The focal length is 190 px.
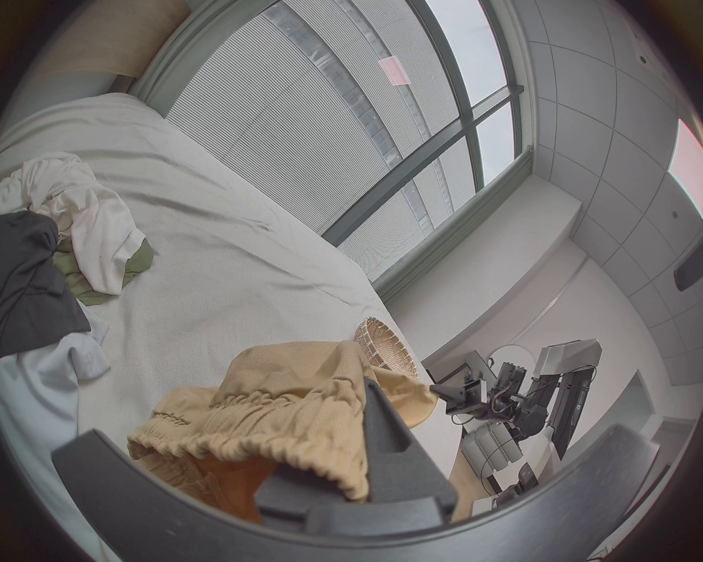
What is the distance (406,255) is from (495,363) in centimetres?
177.3

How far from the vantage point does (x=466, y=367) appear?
1.860 metres

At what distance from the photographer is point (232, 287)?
34.0 cm

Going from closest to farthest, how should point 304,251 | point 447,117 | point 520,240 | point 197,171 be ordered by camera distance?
1. point 197,171
2. point 304,251
3. point 447,117
4. point 520,240

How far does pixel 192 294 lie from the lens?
0.832ft

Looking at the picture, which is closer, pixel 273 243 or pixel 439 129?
pixel 273 243

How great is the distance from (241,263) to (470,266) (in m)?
2.069

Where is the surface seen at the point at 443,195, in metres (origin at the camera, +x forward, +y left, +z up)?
(1.577, -0.873, 0.803)

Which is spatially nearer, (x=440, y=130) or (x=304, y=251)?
(x=304, y=251)

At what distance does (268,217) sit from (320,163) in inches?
24.56

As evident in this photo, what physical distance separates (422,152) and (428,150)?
0.170ft

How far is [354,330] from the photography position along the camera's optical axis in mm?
654

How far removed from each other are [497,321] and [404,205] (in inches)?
74.02

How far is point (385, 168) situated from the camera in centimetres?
131.2

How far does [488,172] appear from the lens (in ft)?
5.091

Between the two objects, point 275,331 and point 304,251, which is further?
point 304,251

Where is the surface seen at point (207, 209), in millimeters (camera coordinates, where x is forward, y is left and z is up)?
(416, 385, 195)

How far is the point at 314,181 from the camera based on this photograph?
1.172 meters

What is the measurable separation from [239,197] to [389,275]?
1496 mm

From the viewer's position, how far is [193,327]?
0.733 feet

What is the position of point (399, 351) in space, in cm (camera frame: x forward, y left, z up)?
(69.8, -18.8, -27.2)

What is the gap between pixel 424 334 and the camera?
1.818 meters

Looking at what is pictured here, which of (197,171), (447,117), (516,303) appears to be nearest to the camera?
(197,171)
